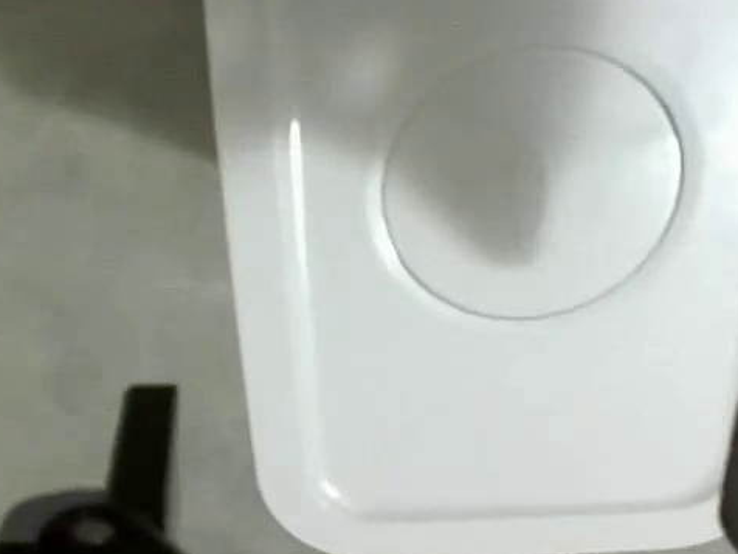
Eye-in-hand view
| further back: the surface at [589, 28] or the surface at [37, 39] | surface at [37, 39] |
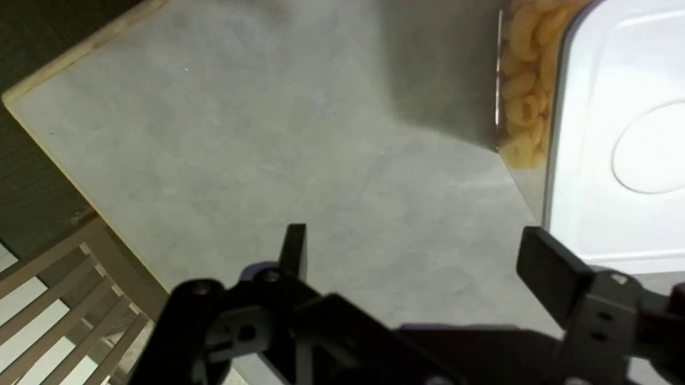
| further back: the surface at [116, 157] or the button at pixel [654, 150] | surface at [116, 157] |
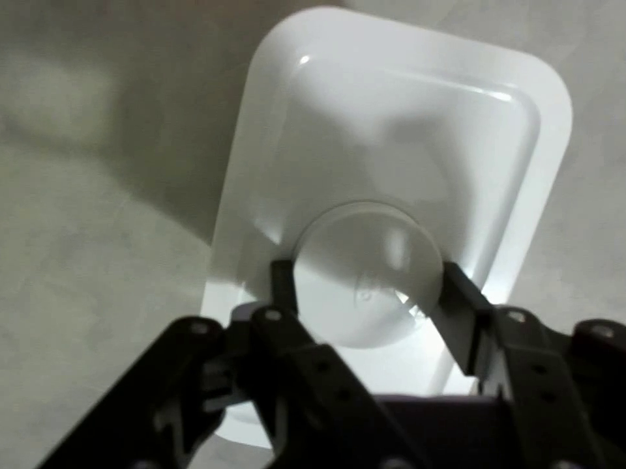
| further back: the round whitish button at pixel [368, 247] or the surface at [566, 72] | surface at [566, 72] |
